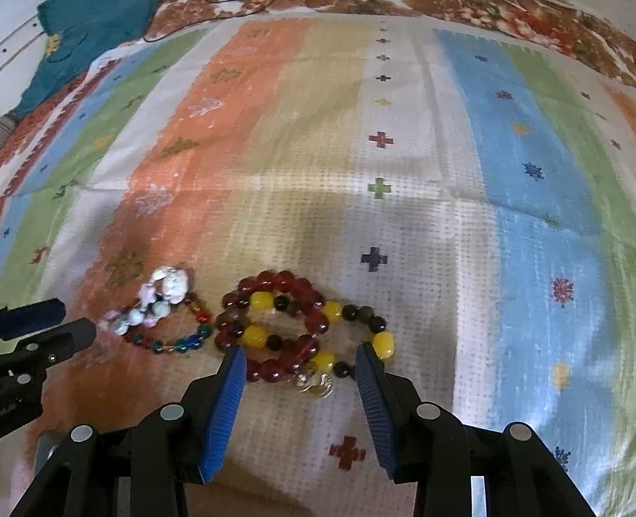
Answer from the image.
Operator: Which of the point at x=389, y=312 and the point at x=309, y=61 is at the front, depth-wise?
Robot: The point at x=389, y=312 sits closer.
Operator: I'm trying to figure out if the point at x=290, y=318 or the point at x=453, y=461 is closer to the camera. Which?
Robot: The point at x=453, y=461, it seems.
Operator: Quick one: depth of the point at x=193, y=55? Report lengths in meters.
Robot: It's roughly 0.386 metres from the lens.
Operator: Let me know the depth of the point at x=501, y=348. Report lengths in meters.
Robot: Approximately 0.160 metres.
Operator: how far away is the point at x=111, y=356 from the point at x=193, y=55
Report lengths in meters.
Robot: Estimated: 0.439 metres.
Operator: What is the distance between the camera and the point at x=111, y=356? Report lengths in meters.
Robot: Estimated at 0.179 metres.
